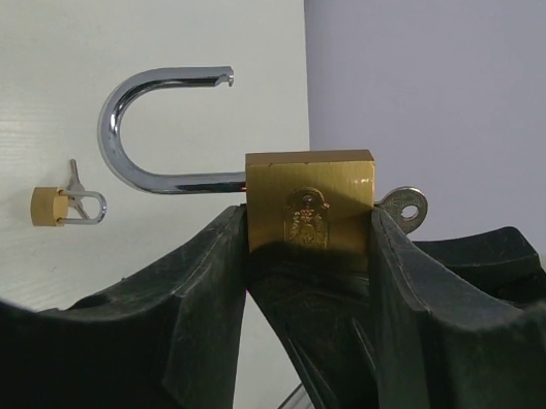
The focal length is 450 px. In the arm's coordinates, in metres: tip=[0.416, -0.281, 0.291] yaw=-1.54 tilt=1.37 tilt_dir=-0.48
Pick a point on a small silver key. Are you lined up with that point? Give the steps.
Small silver key: at (403, 202)
Going straight down, the gripper lands at: (312, 215)
Offset right in the picture: about 0.016 m
Offset up in the picture: about 0.005 m
Picture right, in the arm's axes = (cos(yaw), sin(yaw)) = (cos(-1.54), sin(-1.54)) = (0.031, -1.000)
Picture up, in the arm's axes = (-sin(yaw), cos(yaw)) = (1.000, 0.031)
Move = offset right * picture right + offset up * picture up = 0.016 * (0.031, -1.000) + 0.005 * (1.000, 0.031) = (0.005, -0.016) m
Target = tip + move = (0.416, -0.281) + (0.005, -0.016) = (0.421, -0.297) m
Length of the move = sqrt(0.005^2 + (-0.016)^2) = 0.017 m
Lined up (within 0.02 m)? 0.017 < 0.02, so yes
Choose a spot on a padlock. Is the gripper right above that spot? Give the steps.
Padlock: at (309, 189)
Going straight down, the gripper lands at: (312, 215)
Offset right in the picture: about -0.014 m
Offset up in the picture: about 0.007 m
Picture right, in the arm's axes = (cos(yaw), sin(yaw)) = (cos(-1.54), sin(-1.54)) = (0.031, -1.000)
Picture up, in the arm's axes = (-sin(yaw), cos(yaw)) = (1.000, 0.031)
Move = offset right * picture right + offset up * picture up = -0.014 * (0.031, -1.000) + 0.007 * (1.000, 0.031) = (0.007, 0.014) m
Target = tip + move = (0.416, -0.281) + (0.007, 0.014) = (0.423, -0.267) m
Length of the move = sqrt(0.007^2 + 0.014^2) = 0.016 m
Lined up (within 0.02 m)? 0.016 < 0.02, so yes
